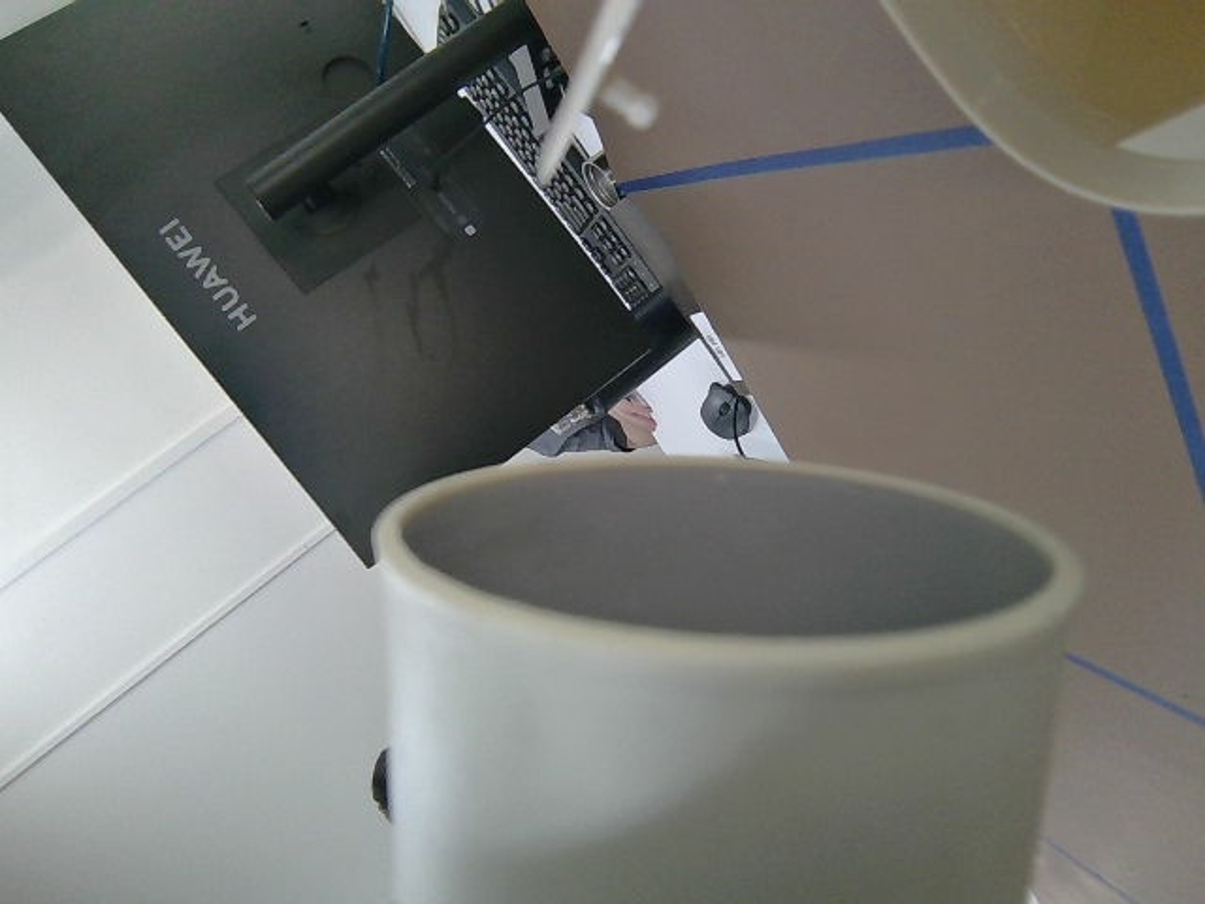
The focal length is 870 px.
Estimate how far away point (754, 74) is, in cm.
47.4
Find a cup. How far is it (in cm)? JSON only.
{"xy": [691, 678], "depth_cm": 7.6}
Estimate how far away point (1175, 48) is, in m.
0.17
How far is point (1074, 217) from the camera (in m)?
0.36
